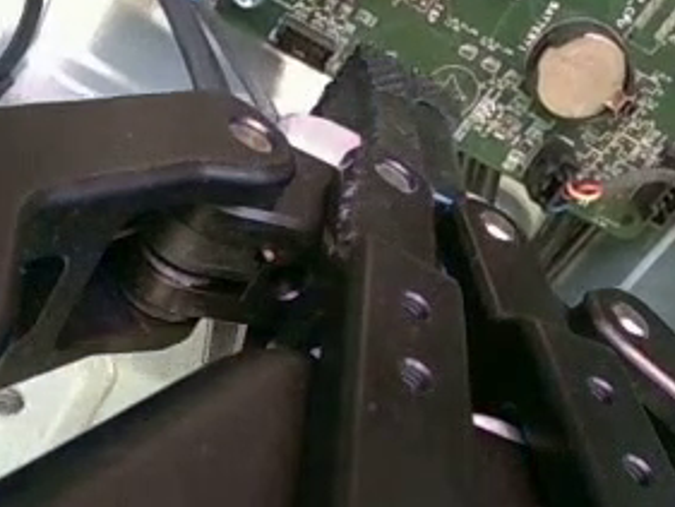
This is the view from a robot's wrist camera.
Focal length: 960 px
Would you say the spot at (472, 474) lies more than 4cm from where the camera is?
yes
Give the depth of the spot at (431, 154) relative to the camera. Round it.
approx. 14cm
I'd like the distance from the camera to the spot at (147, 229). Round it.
approx. 11cm
